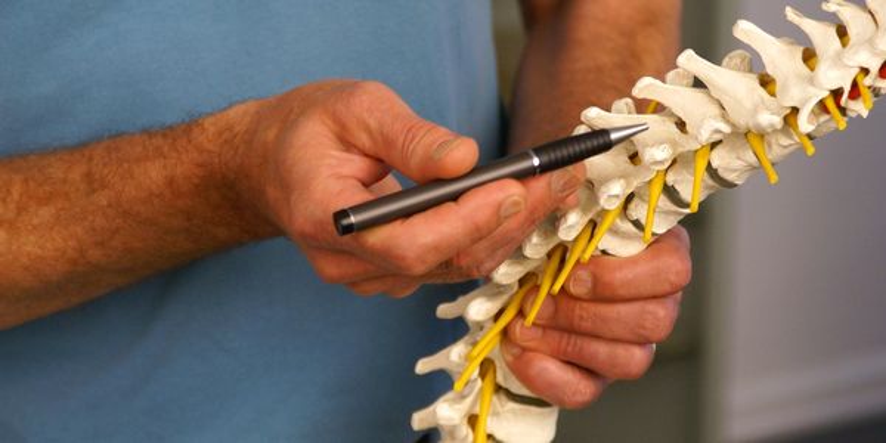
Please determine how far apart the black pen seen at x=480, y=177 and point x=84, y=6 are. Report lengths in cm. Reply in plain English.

About 24.9 cm.

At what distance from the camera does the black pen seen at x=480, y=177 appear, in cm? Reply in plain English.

I'd estimate 75.8 cm.

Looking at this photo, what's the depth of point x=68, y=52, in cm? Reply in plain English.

The camera is 89.3 cm from point x=68, y=52.

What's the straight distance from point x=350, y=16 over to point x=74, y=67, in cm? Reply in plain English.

Approximately 14.8 cm.

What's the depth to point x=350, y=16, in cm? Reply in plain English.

Close to 95.3 cm.

